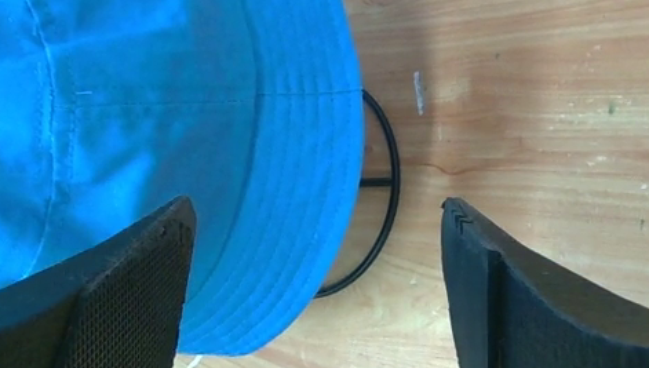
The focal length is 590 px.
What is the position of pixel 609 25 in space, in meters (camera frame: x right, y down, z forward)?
(0.137, -0.076, 0.273)

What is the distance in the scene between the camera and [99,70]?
7.53 inches

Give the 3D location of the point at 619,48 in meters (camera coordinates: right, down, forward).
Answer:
(0.139, -0.064, 0.270)

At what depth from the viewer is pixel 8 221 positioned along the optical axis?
0.619ft

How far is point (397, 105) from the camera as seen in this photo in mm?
349

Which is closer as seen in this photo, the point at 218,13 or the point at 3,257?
the point at 3,257

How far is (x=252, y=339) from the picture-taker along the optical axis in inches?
10.26

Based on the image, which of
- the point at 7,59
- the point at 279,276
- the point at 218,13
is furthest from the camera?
the point at 279,276

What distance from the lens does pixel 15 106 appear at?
18.3 cm

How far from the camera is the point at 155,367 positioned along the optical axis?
120 mm

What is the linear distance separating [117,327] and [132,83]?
0.378 feet

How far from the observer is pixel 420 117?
338 mm

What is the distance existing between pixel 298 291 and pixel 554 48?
173mm

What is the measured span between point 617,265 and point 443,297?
91 mm

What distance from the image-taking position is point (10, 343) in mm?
69

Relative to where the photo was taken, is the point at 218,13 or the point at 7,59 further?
the point at 218,13
